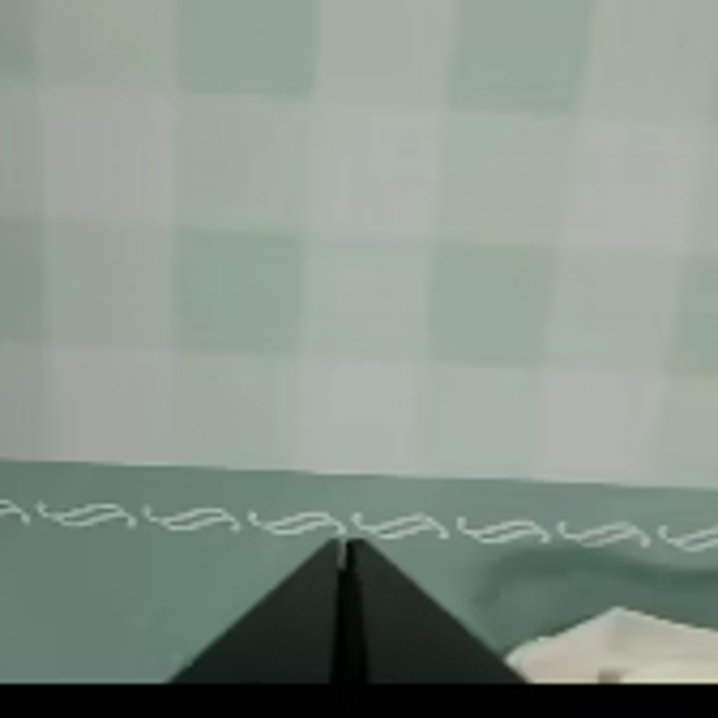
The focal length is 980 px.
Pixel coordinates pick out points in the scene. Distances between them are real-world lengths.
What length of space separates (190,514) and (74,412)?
0.055 m

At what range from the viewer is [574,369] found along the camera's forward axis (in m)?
0.342

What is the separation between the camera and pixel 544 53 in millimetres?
311

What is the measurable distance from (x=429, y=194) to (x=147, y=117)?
0.093 m

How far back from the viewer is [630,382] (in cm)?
34.4

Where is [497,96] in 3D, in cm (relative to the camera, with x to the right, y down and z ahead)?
(4.4, -8.3, 31.3)

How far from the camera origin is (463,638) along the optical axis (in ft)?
0.476

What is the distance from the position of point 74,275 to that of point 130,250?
20 mm

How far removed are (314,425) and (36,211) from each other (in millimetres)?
116

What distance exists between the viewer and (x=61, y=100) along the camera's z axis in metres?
0.305

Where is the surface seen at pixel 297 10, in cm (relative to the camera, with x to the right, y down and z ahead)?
(-1.9, -10.7, 30.2)

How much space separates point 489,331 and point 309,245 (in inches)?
2.67

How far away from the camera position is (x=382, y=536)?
35.6 cm

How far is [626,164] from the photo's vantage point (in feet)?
1.055

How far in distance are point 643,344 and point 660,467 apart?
48 millimetres

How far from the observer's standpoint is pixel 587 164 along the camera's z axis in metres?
0.321

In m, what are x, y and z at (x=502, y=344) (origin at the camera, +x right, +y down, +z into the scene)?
(0.049, -0.005, 0.337)

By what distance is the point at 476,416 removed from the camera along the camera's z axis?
34.5 centimetres
